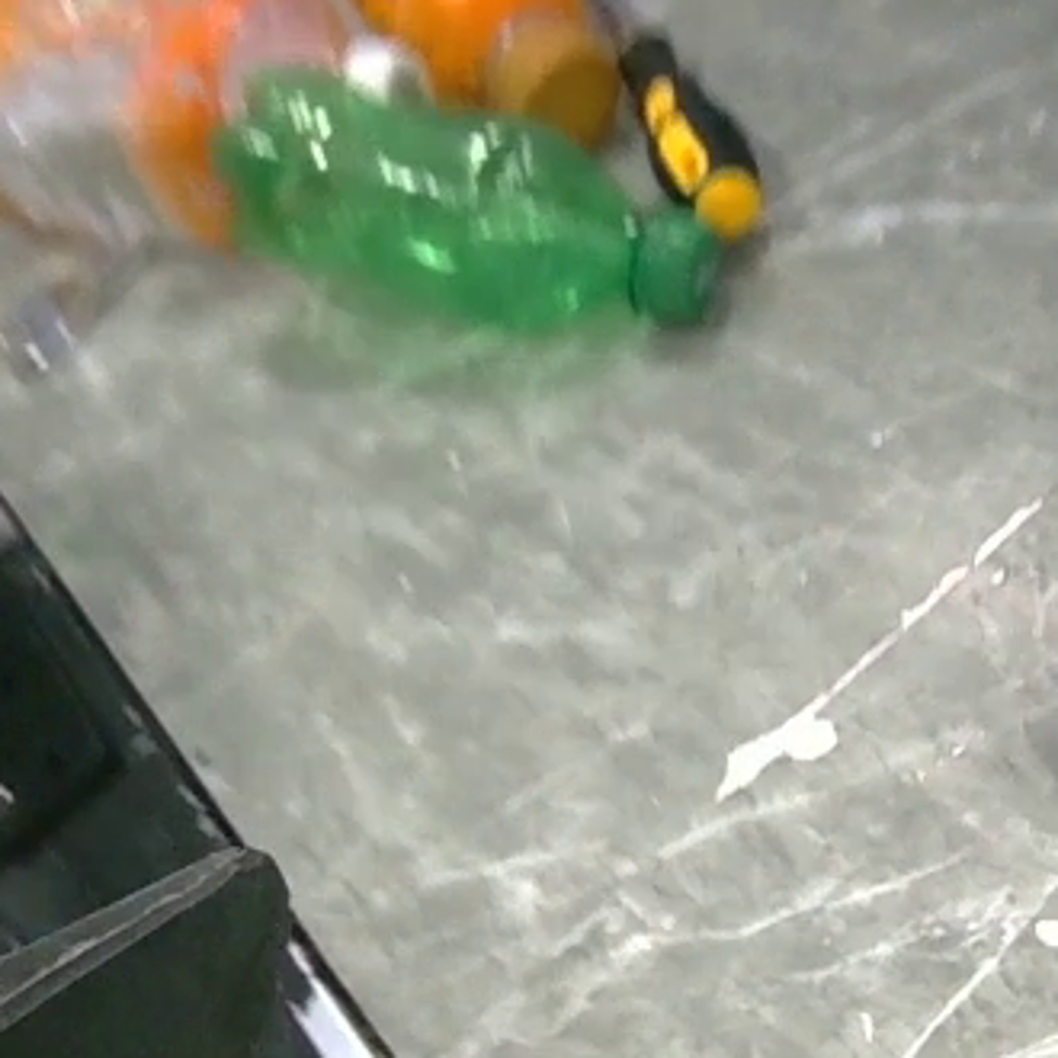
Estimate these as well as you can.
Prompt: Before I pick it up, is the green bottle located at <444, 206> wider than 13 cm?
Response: nope

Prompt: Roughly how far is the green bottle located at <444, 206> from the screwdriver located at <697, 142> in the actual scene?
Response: Best guess: 8 cm.

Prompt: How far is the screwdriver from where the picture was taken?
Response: About 43 cm from the camera.

